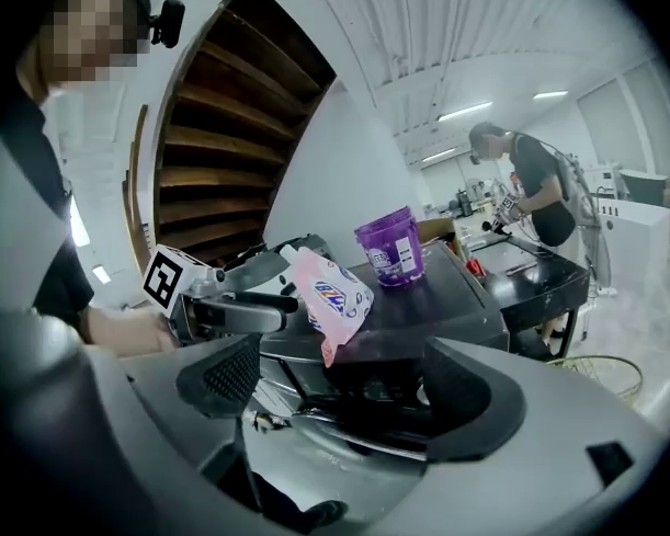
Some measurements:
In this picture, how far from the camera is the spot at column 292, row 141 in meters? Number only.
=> 1.38
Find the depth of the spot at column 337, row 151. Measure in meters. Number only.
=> 1.34
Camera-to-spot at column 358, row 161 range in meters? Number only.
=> 1.33
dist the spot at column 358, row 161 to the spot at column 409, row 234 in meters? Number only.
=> 1.32
